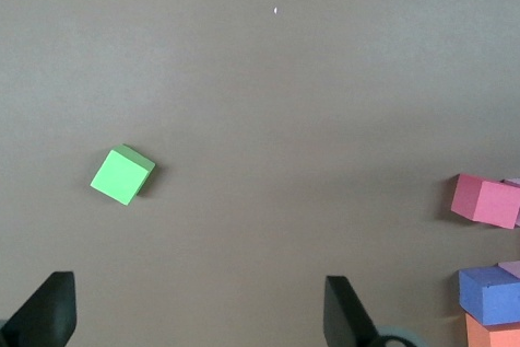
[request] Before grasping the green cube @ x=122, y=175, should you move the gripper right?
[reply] No.
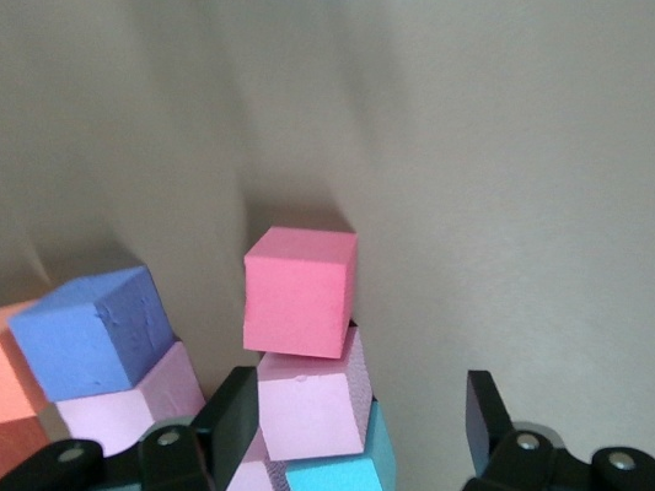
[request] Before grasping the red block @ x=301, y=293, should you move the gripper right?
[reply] No.
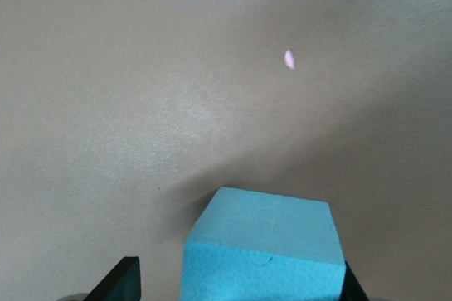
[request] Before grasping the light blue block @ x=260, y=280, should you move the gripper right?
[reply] Yes.
